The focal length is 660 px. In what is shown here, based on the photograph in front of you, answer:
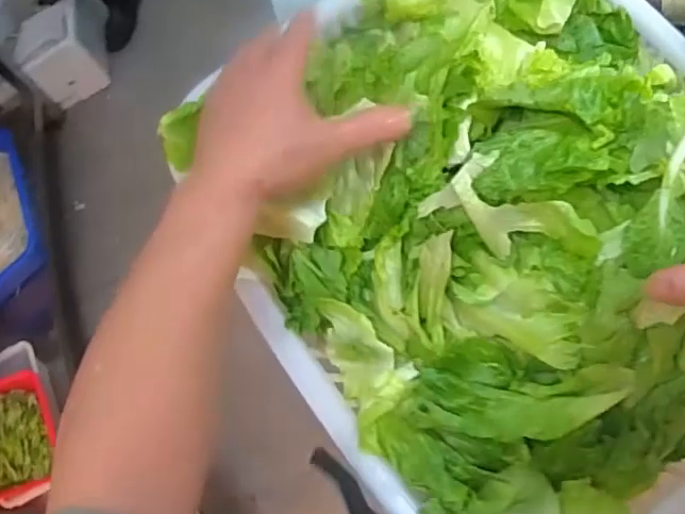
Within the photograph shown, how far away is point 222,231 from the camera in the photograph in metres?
0.36

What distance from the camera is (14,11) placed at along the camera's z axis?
1875mm

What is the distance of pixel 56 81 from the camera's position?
1.84 meters

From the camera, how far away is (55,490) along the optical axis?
305mm

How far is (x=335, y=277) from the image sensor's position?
0.47 metres

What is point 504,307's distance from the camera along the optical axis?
421 mm
